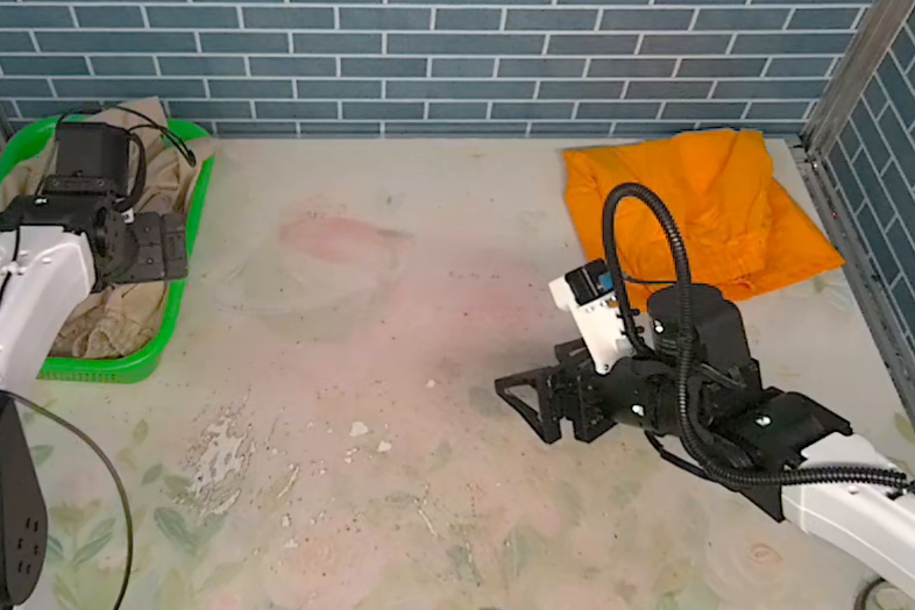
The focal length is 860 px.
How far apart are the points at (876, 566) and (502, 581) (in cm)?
39.5
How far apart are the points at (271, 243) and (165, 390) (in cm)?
23.9
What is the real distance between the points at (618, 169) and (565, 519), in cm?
48.9
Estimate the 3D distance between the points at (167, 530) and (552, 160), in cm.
70.7
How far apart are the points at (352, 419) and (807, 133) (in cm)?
81.8
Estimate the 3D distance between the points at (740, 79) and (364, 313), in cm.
62.7
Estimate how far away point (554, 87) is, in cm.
121.3
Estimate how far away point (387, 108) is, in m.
1.244
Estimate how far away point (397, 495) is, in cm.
90.4
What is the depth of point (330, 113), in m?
1.261
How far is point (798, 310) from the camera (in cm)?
107.5
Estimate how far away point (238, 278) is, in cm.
109.8
